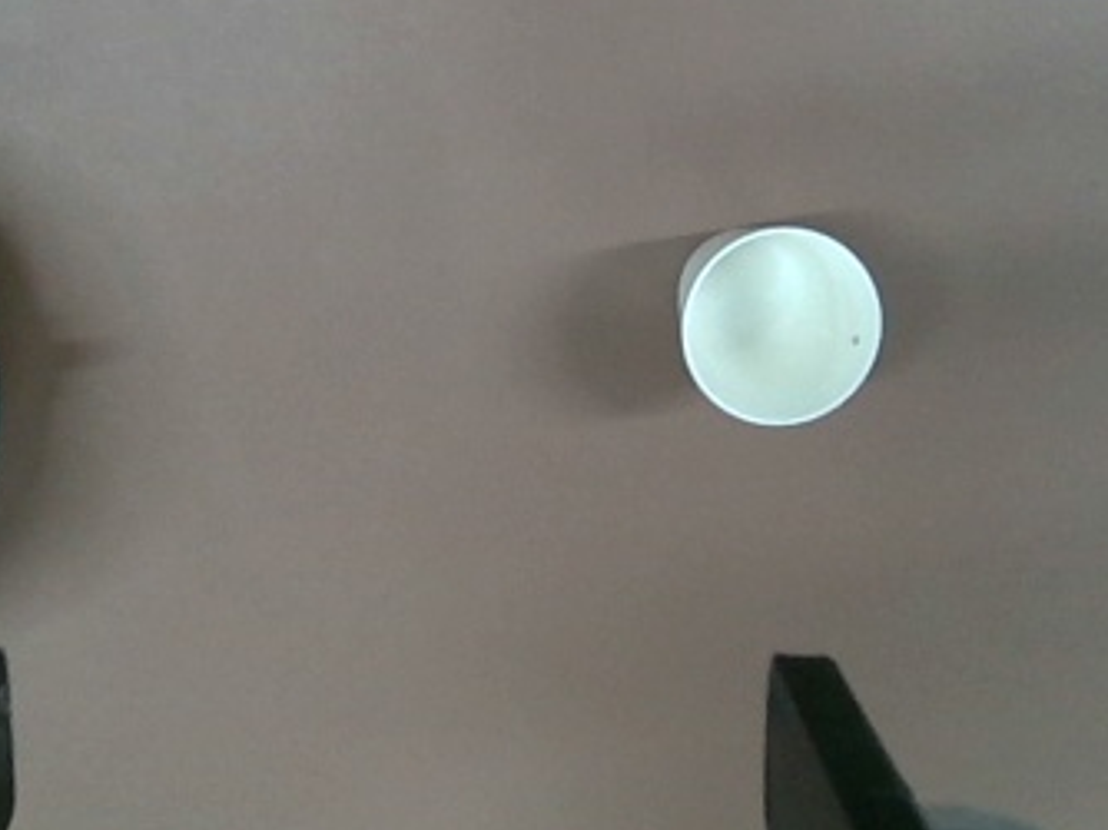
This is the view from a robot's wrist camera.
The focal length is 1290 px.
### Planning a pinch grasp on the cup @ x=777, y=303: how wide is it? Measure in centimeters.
7.6 cm

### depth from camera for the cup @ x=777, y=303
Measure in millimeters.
492 mm

